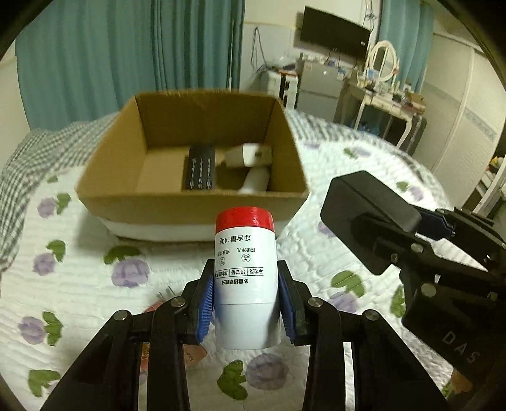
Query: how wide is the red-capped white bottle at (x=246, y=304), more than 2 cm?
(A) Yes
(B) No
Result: A
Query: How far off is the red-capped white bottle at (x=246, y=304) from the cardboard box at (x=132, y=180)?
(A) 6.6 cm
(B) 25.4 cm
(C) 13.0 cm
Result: B
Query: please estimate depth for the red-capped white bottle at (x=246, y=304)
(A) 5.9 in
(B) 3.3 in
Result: B
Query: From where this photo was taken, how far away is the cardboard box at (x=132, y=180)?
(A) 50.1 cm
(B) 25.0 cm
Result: B
